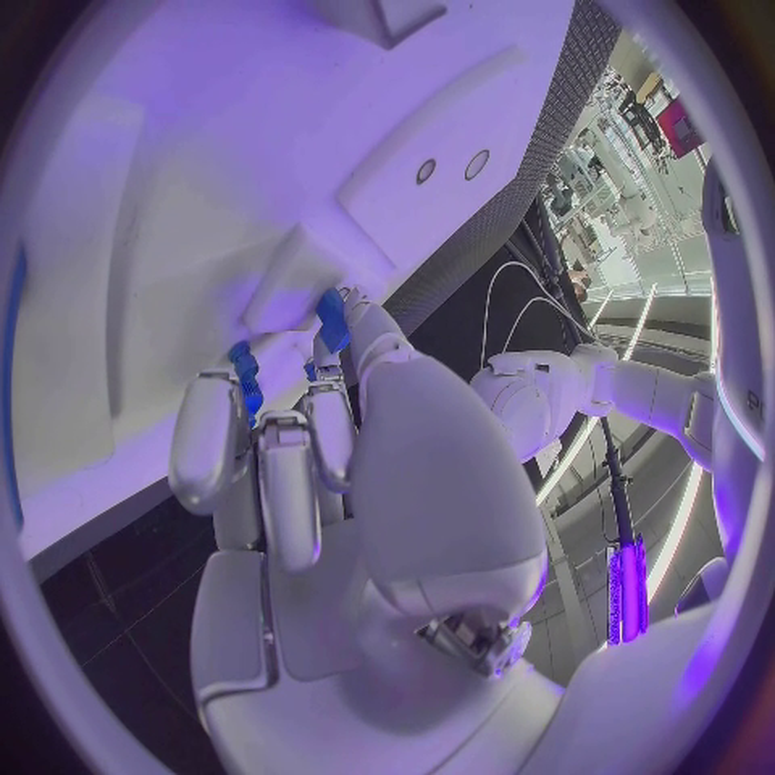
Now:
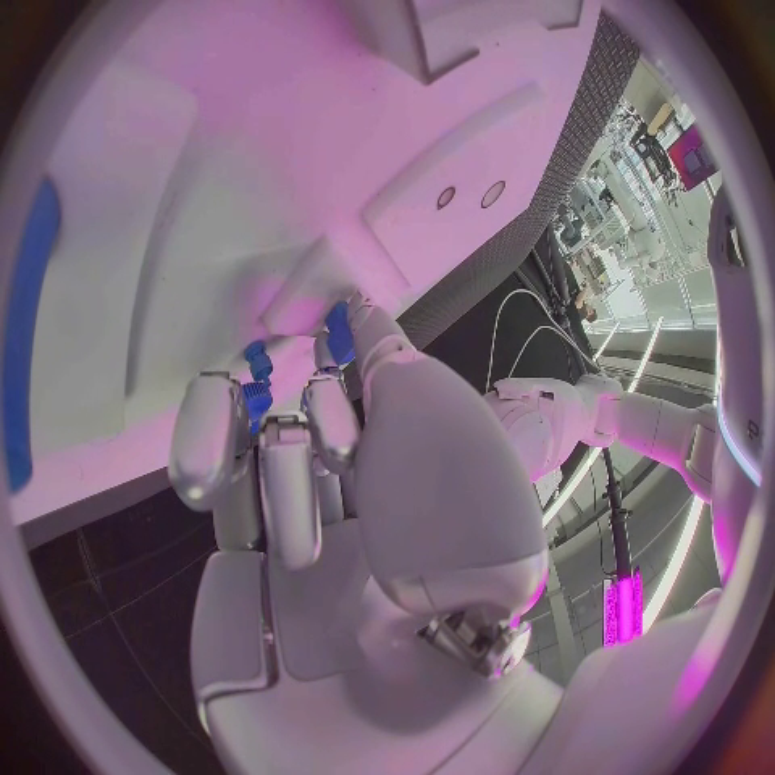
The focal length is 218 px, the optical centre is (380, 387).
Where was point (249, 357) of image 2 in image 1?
[234, 359]
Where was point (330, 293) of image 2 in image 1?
[313, 283]
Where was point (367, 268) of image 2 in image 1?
[348, 254]
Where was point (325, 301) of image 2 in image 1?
[309, 292]
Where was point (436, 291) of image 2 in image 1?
[425, 270]
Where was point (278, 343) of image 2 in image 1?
[264, 341]
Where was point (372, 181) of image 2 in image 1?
[344, 162]
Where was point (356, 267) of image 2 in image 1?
[336, 254]
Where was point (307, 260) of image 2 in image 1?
[283, 253]
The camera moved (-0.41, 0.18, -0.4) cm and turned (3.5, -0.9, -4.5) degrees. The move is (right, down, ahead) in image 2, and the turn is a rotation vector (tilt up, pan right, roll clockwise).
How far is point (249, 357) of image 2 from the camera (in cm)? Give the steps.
Same point in image 1: (234, 359)
Lens distortion: too large to triangulate
Depth ≈ 11.5 cm
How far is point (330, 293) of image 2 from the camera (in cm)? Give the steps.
Same point in image 1: (313, 283)
Lens distortion: too large to triangulate
Depth ≈ 11.4 cm
